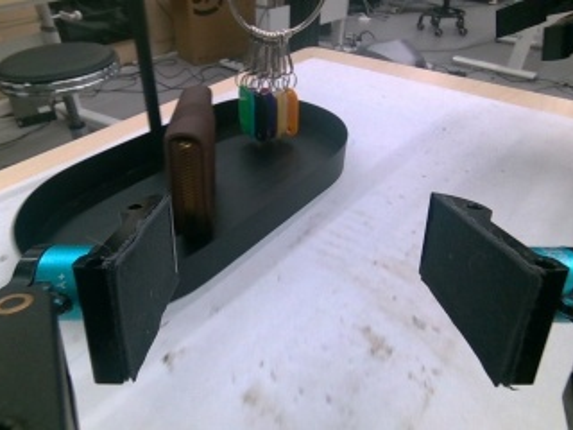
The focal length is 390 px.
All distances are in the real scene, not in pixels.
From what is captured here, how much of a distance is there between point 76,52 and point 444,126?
1.027 m

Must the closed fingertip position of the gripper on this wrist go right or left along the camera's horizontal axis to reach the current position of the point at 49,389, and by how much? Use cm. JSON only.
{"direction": "left", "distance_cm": 3.3}

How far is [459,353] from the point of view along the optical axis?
0.714ft

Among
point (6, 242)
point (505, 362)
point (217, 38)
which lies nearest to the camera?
point (505, 362)

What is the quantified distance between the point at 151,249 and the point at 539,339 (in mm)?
82

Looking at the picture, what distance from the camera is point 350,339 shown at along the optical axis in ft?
0.730

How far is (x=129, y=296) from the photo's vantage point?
77mm

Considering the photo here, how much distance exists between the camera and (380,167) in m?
0.365

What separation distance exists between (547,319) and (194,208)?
210mm

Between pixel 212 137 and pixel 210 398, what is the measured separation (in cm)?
16.4

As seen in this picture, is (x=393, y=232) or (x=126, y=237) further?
(x=393, y=232)

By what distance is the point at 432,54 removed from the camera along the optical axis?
8.434ft

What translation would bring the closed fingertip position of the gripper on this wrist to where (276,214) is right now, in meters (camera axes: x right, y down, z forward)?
(-0.011, -0.008, 0.174)

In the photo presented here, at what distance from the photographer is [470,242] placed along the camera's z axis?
92 millimetres

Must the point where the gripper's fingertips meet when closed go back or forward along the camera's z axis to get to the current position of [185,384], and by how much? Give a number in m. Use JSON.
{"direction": "forward", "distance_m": 0.085}

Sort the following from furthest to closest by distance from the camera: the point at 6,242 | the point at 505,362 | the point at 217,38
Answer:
the point at 217,38
the point at 6,242
the point at 505,362

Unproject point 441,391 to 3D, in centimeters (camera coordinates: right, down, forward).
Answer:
(7.8, 8.9, 20.0)

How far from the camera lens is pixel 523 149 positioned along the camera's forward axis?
39.7cm

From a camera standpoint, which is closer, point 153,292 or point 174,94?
point 153,292

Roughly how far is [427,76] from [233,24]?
2106mm

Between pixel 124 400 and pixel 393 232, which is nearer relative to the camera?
pixel 124 400

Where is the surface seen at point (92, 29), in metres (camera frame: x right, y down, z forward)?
(-1.150, -1.097, 2.224)

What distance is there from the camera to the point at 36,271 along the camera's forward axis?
7.9 cm

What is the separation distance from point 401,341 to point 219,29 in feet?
8.249

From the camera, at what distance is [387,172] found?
1.181ft

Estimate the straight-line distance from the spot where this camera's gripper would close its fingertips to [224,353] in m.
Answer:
0.127

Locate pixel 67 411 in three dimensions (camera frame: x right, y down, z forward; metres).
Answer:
(-0.027, 0.024, 0.046)
